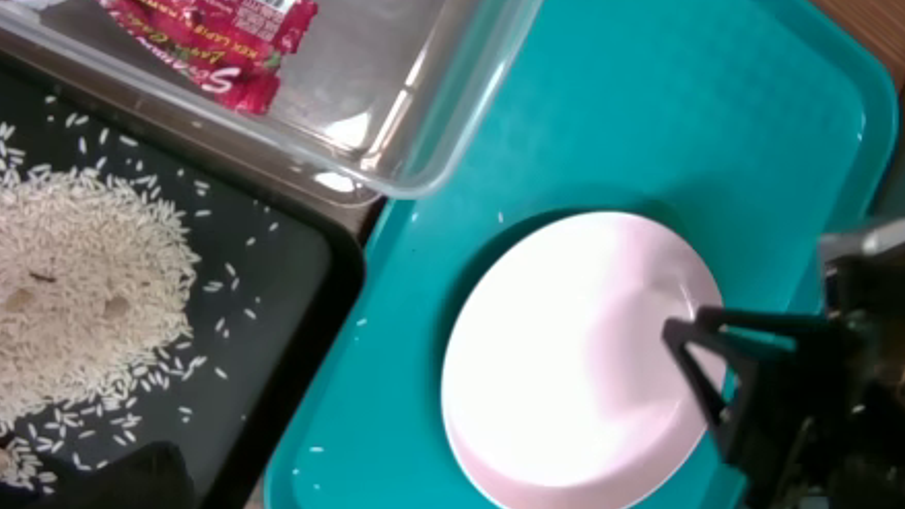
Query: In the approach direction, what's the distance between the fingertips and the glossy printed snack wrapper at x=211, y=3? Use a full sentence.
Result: Along where the gripper points, the separation between its tips and the glossy printed snack wrapper at x=211, y=3 is 21.6cm.
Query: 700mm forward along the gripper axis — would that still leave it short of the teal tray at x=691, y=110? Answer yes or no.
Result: No
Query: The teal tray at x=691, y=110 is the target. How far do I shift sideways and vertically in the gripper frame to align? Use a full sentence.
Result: It's 10.8cm to the right and 3.5cm down in the gripper's frame.
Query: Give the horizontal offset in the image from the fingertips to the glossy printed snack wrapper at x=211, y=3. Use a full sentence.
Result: The off-center distance of the glossy printed snack wrapper at x=211, y=3 from the gripper centerline is 12.4cm to the left.
